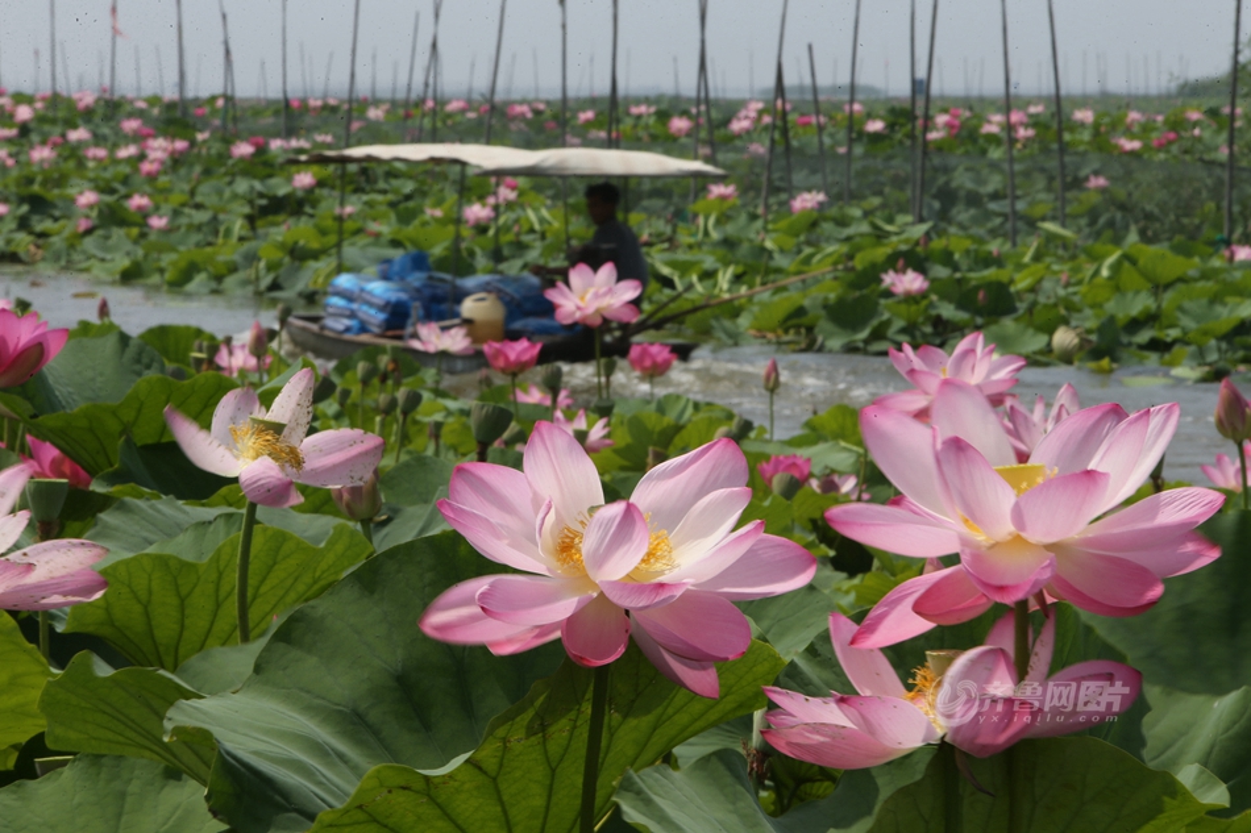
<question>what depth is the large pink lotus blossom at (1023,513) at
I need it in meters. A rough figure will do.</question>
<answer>1.08 m</answer>
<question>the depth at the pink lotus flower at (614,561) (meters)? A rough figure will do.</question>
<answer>1.09 m</answer>
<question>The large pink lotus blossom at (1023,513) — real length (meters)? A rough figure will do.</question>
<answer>0.24 m</answer>
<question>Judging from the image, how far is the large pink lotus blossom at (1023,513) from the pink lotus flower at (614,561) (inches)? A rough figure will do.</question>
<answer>10 in</answer>
